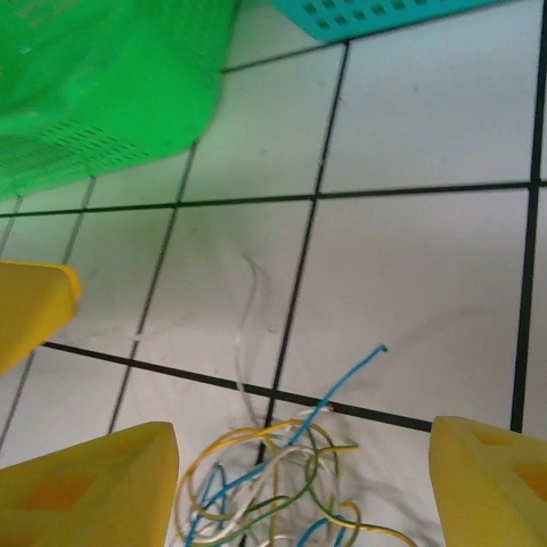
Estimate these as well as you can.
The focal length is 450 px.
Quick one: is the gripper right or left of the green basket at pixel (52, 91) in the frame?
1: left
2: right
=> 2
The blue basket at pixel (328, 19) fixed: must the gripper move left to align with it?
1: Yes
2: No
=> 2
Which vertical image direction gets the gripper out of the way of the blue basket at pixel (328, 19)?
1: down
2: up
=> 1
